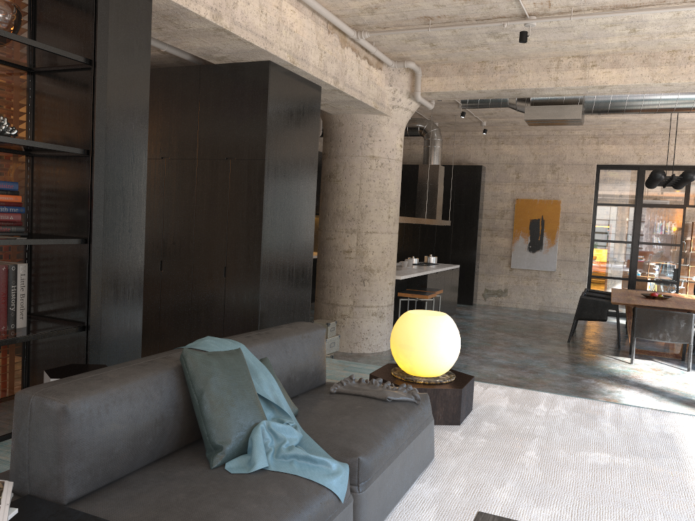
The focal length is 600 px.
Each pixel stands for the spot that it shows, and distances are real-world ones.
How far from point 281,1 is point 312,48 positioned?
2.07 feet

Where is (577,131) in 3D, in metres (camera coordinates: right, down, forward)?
(4.75, -2.65, 12.41)

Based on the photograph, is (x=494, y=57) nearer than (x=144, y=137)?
No

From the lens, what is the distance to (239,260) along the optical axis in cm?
536

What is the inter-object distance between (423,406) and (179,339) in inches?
130

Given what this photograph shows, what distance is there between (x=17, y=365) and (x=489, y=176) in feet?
36.1

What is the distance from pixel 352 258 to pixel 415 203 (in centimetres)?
612

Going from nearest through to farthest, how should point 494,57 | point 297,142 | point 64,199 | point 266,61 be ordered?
1. point 64,199
2. point 266,61
3. point 297,142
4. point 494,57

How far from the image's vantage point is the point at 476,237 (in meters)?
12.9

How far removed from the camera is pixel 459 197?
1305 cm

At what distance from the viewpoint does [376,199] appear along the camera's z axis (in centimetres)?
763

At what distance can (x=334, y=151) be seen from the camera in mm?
7701

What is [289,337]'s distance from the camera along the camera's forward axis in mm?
2863

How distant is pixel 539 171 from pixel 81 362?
36.1 feet

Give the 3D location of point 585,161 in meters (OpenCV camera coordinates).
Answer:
(4.89, -2.03, 12.38)

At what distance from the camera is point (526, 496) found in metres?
2.78

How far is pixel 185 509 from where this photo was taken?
67.3 inches

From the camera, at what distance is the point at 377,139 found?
24.8 feet

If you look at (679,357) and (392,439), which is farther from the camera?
(679,357)

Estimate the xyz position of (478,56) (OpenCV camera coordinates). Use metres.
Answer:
(1.51, -2.36, 6.96)

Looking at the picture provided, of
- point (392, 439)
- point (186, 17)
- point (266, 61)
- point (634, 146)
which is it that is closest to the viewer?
point (392, 439)

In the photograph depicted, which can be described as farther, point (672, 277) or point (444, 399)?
point (672, 277)

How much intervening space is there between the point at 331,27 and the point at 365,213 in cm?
245
